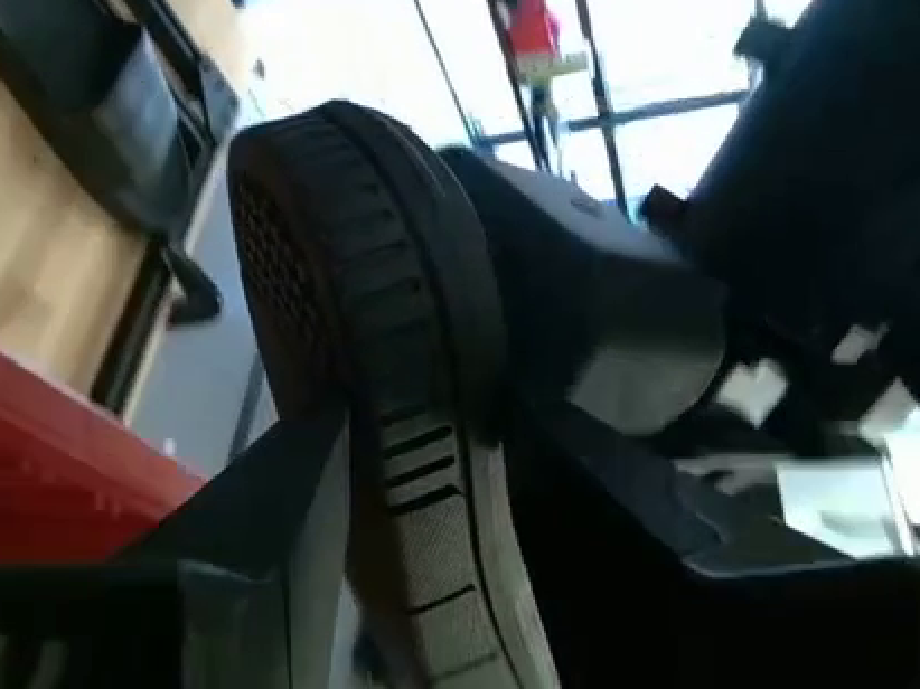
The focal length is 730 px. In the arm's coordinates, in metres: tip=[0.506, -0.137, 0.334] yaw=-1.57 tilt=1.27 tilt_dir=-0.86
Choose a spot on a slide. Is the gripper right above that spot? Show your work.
Slide: pixel (410, 477)
Going straight down, the gripper lands at: (436, 411)
Error right in the image: about -0.004 m
Error up in the image: about -0.009 m
Image right, in the arm's axes = (cos(yaw), sin(yaw)) = (cos(-1.57), sin(-1.57)) = (0.001, -1.000)
Image up, in the arm's axes = (-sin(yaw), cos(yaw)) = (1.000, 0.001)
Move = error right * image right + error up * image up = -0.004 * (0.001, -1.000) + (-0.009) * (1.000, 0.001) = (-0.009, 0.004) m
Target = tip + move = (0.506, -0.137) + (-0.009, 0.004) = (0.497, -0.133) m
Length of the move = sqrt((-0.009)^2 + 0.004^2) = 0.010 m
Lined up (within 0.02 m)? 0.010 < 0.02, so yes
